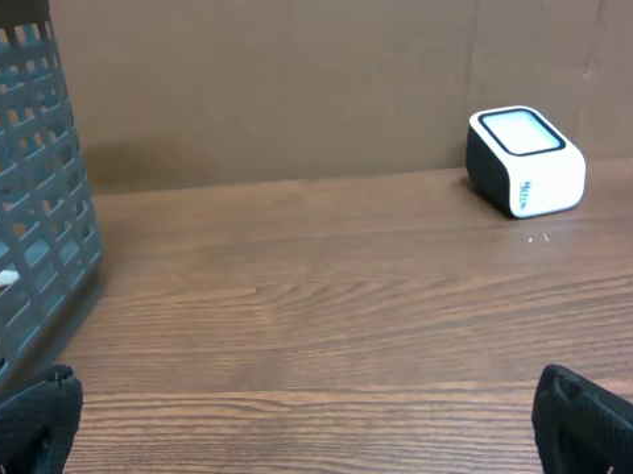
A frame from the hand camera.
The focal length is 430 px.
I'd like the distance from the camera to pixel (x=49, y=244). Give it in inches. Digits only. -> 12.7
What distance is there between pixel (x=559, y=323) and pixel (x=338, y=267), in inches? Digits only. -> 7.6
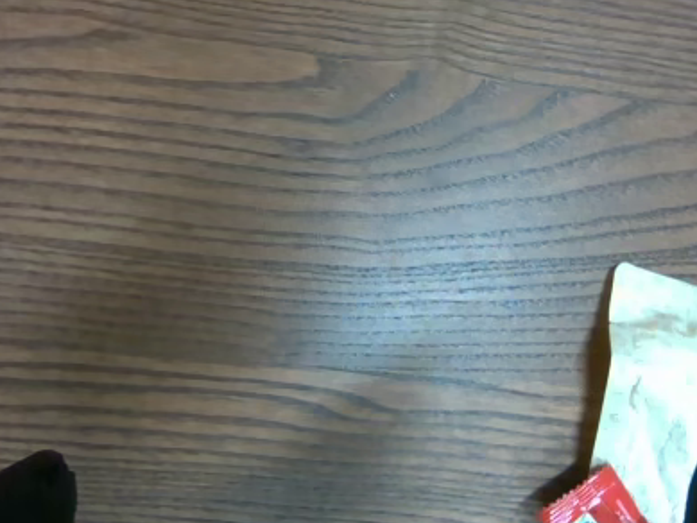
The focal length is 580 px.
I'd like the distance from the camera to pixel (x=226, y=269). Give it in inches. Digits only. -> 8.8
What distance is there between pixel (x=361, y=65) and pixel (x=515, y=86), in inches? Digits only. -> 2.5
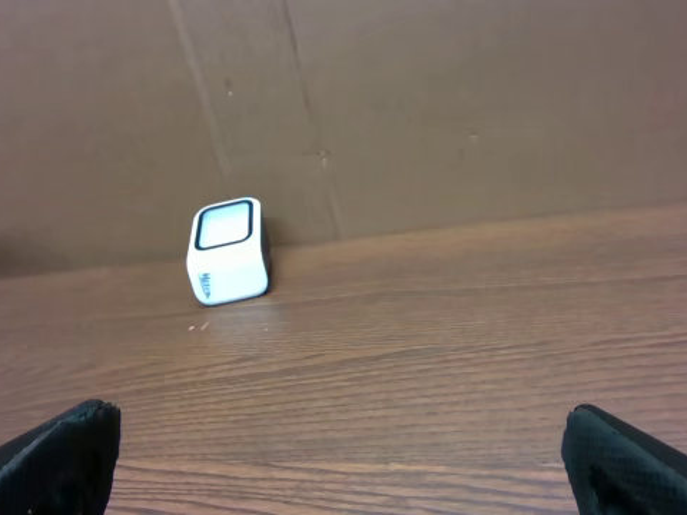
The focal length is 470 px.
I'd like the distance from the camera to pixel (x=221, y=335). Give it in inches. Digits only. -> 19.3
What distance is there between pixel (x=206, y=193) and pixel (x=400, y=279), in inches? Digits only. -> 12.8
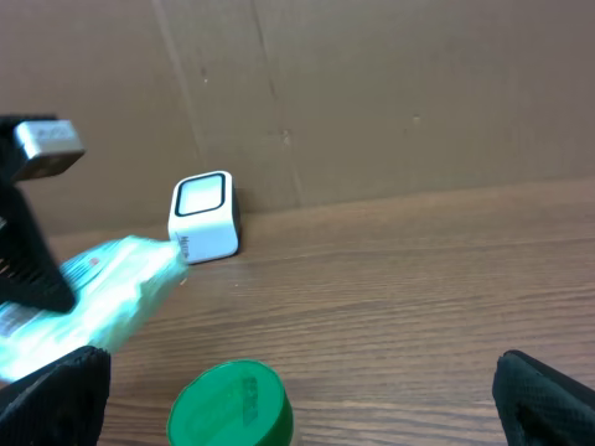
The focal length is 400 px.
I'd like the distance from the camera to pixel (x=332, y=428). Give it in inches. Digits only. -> 11.3
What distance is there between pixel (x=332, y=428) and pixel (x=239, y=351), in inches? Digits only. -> 4.9
